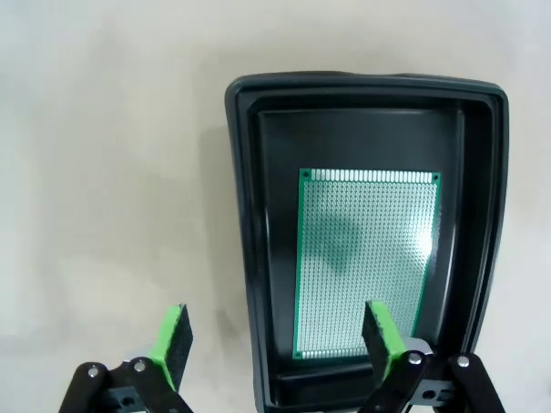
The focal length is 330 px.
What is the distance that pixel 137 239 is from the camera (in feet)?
0.562

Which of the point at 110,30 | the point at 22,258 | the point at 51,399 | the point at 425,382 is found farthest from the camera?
the point at 51,399

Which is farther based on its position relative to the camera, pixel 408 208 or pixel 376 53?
pixel 408 208

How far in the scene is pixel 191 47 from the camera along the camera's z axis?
0.485 ft

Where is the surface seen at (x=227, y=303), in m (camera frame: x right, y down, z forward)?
(-0.028, 0.056, 0.184)

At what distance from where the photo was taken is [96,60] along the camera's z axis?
0.477 feet

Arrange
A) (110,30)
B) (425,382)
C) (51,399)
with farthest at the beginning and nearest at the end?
1. (51,399)
2. (110,30)
3. (425,382)

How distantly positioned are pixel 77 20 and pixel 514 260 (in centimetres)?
31.9

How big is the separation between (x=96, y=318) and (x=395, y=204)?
19.7 centimetres

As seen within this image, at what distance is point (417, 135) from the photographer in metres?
0.164

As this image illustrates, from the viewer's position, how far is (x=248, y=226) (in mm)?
139

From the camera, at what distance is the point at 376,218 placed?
175 millimetres

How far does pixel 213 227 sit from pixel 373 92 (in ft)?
0.343

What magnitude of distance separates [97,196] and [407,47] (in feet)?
0.614

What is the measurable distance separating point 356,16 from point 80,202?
181 mm

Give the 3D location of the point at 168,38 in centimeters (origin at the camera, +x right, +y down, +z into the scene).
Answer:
(-5.4, -8.5, 14.6)

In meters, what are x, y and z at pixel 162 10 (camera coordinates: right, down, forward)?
(-0.058, -0.101, 0.141)

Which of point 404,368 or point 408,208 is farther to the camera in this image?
point 408,208

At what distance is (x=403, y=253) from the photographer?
181 millimetres

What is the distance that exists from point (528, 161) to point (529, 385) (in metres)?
0.249

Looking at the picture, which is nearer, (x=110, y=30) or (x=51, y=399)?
(x=110, y=30)

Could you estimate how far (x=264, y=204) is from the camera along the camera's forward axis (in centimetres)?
16.8

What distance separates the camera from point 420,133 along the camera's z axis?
16.4 centimetres
